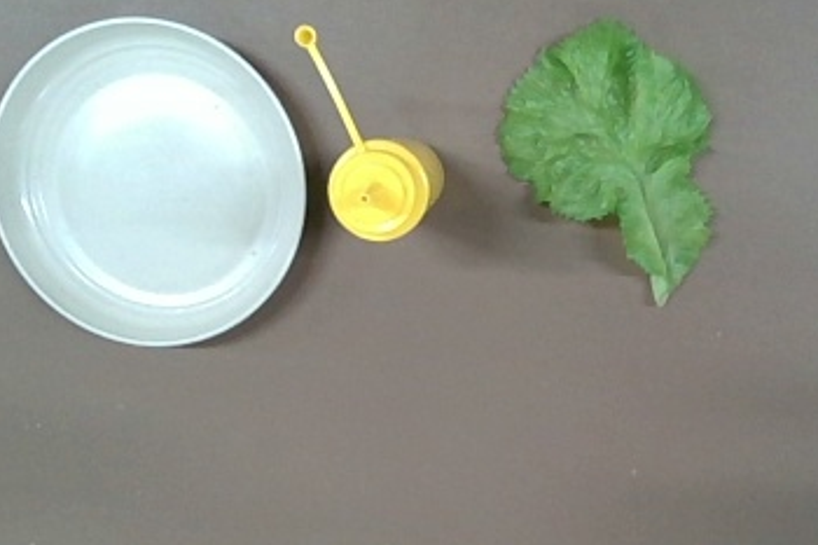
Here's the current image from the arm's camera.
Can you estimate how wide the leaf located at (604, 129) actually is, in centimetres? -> Approximately 14.3 centimetres.
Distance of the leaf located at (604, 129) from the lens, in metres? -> Approximately 0.540 metres.
